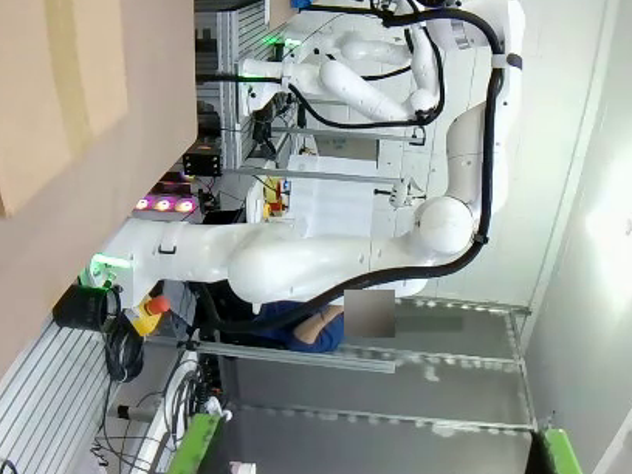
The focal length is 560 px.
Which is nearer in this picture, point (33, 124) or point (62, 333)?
point (33, 124)

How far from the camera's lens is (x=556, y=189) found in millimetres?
3412

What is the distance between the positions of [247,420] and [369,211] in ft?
5.392

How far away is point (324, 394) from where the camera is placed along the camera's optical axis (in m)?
3.306

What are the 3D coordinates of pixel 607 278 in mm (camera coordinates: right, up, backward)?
(1560, -193, -2723)

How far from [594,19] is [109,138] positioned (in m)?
3.030

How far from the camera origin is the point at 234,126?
6.525 ft

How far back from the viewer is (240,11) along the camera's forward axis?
188.2 cm

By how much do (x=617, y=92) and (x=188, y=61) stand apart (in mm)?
2657

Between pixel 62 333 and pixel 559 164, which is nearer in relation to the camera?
pixel 62 333

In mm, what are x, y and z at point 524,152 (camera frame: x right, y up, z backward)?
(1293, 548, -3331)

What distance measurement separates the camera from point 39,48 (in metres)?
0.431

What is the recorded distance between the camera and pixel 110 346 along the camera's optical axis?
1107 millimetres

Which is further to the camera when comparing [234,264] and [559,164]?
[559,164]

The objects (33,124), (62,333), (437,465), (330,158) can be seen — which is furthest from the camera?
(437,465)

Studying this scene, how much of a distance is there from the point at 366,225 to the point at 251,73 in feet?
2.362

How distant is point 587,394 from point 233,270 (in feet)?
8.273

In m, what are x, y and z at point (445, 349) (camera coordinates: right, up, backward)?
(0.871, -0.749, -3.657)

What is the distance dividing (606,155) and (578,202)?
424 millimetres

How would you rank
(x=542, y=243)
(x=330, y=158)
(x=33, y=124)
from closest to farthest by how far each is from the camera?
(x=33, y=124) → (x=330, y=158) → (x=542, y=243)

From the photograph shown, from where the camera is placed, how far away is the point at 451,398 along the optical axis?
10.818 feet

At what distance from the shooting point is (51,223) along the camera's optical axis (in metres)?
0.656

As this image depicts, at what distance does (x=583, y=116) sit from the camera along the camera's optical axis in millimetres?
3146
